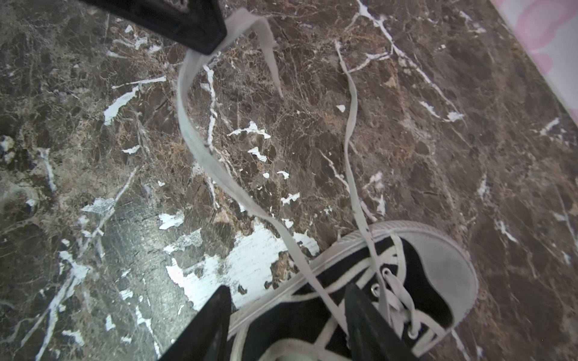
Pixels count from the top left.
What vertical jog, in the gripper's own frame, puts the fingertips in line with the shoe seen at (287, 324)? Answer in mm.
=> down: 44
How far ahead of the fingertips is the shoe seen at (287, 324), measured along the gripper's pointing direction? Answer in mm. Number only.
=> 14
